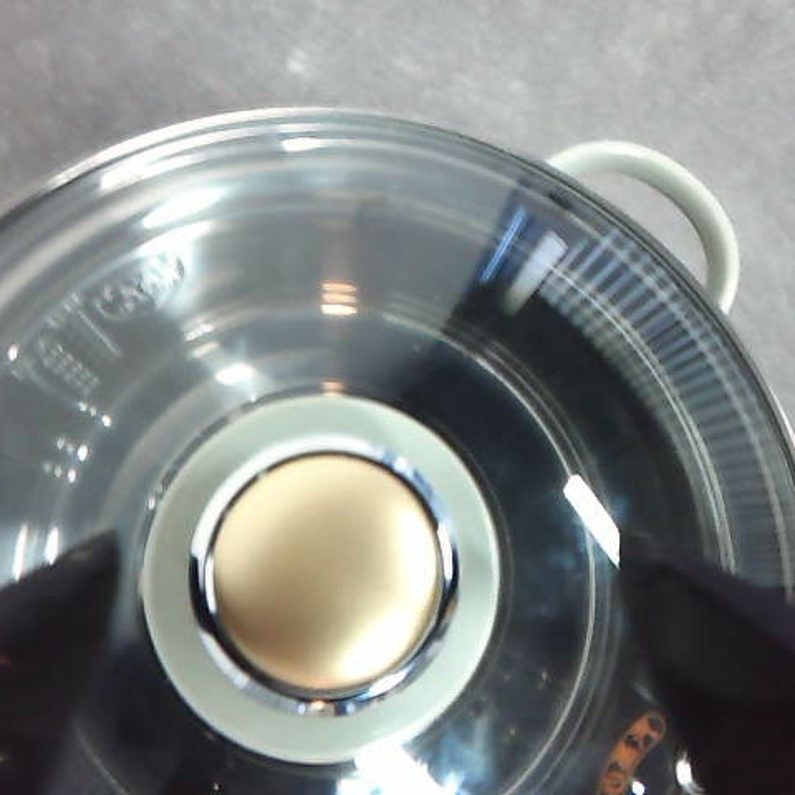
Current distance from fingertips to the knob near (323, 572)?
approx. 0.009 m
